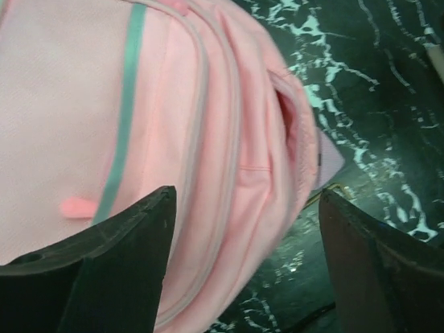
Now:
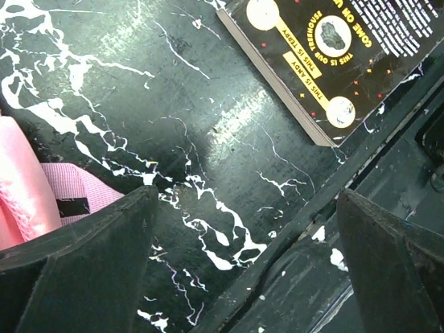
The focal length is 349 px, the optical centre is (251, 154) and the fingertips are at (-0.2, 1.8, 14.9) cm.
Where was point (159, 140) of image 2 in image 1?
[372, 127]
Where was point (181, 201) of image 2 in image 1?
[377, 175]
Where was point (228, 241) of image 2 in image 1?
[405, 218]
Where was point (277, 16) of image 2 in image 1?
out of view
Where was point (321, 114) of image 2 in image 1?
out of view
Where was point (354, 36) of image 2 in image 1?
out of view
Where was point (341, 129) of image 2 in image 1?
out of view
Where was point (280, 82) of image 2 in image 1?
out of view
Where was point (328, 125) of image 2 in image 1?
out of view
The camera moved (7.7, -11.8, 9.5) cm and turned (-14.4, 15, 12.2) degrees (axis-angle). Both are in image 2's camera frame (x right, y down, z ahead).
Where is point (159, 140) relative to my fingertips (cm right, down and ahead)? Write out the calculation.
Same point in image 1: (372, 127)
Lens distortion: small
With the camera's turn undone = (372, 127) rotated by (14.4, -15, -12.2) degrees = (263, 23)
Disparity in y = 23 - 140 = -117 px
Pixels from centre = 23 - 154 = -131 px
Depth = (focal length · move down - pixels from centre · move ahead) / disparity = (349 · (-11.8) - (-131) · 9.5) / (-117) = (-4118.2 - (-1244.5)) / (-117) = -2873.7 / (-117) = 24.6 cm
Right of the camera = (x - centre x) · depth / focal length = (159 - 251) · 24.6 / 349 = -6.5 cm
Down from the camera = (y - centre y) · depth / focal length = (140 - 154) · 24.6 / 349 = -1.0 cm
Offset = (right, down, depth) - fingertips = (-6.5, -1.0, 24.6) - (-0.2, 1.8, 14.9) = (-6.3, -2.8, 9.7) cm
Between the fingers? no
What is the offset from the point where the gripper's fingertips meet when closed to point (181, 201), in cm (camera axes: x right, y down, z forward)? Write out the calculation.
Same point in image 1: (377, 175)
Lens distortion: small
With the camera's turn undone = (377, 175) rotated by (14.4, -15, -12.2) degrees = (275, 71)
Disparity in y = 71 - 201 = -130 px
Pixels from centre = 71 - 154 = -83 px
Depth = (focal length · move down - pixels from centre · move ahead) / disparity = (349 · (-11.8) - (-83) · 9.5) / (-130) = (-4118.2 - (-788.5)) / (-130) = -3329.7 / (-130) = 25.6 cm
Right of the camera = (x - centre x) · depth / focal length = (181 - 251) · 25.6 / 349 = -5.1 cm
Down from the camera = (y - centre y) · depth / focal length = (201 - 154) · 25.6 / 349 = 3.4 cm
Offset = (right, down, depth) - fingertips = (-5.1, 3.4, 25.6) - (-0.2, 1.8, 14.9) = (-4.9, 1.6, 10.7) cm
Between the fingers? no
